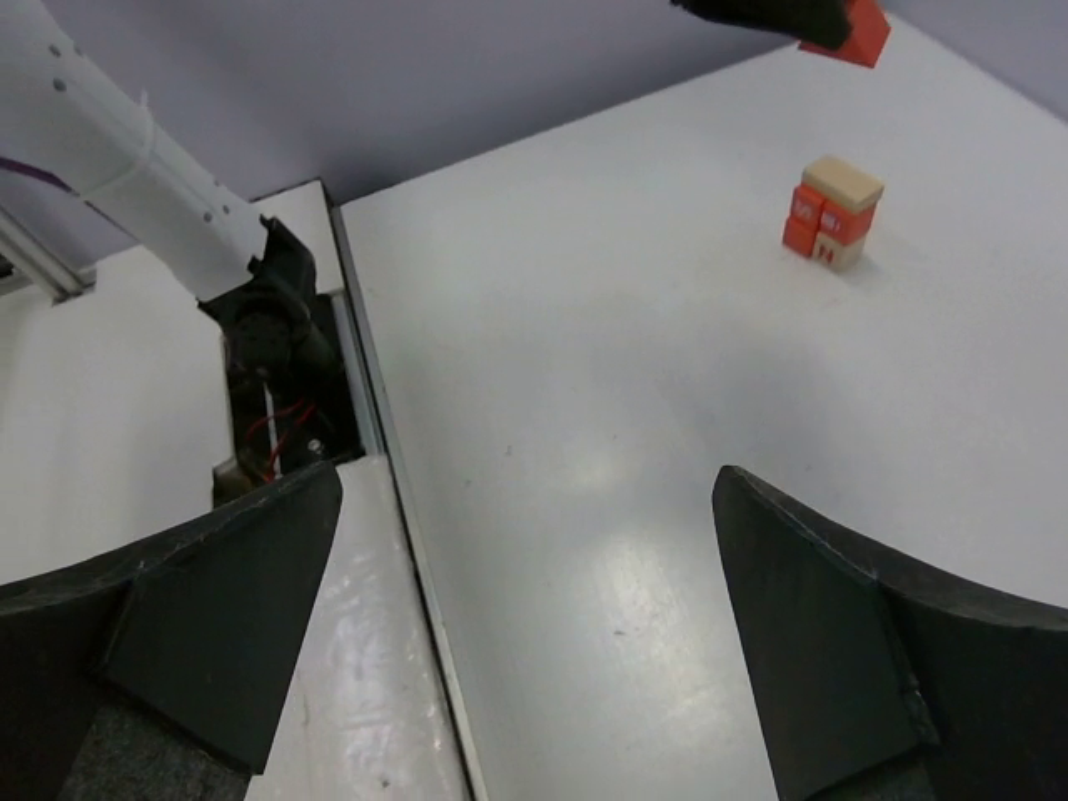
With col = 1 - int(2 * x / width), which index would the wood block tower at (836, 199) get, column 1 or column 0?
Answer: Column 0
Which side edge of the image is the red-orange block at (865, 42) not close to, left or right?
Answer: Left
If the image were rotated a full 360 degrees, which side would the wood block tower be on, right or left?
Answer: Right
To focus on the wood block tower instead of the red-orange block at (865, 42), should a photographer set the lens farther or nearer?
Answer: Farther
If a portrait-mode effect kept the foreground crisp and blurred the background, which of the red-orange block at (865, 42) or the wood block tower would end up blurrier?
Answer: The wood block tower
